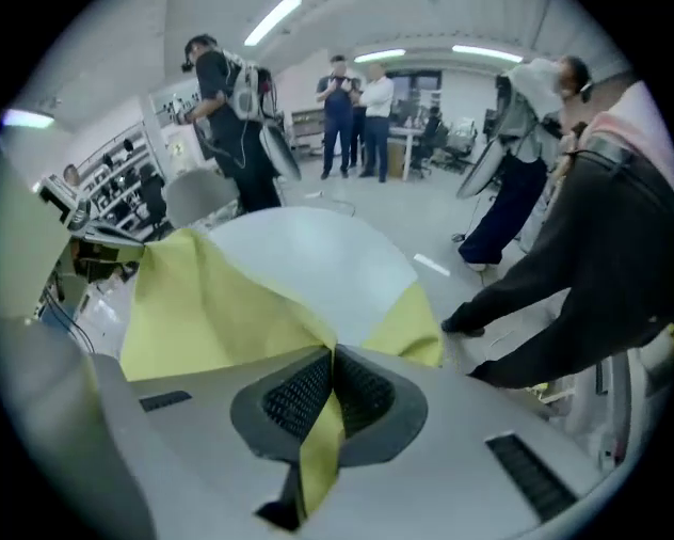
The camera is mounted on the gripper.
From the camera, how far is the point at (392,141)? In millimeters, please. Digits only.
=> 1929
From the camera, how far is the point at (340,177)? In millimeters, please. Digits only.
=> 2377
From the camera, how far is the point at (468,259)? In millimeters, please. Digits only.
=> 989
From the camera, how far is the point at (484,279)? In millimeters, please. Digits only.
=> 920
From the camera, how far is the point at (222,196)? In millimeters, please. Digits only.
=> 756
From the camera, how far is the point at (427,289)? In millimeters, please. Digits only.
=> 931
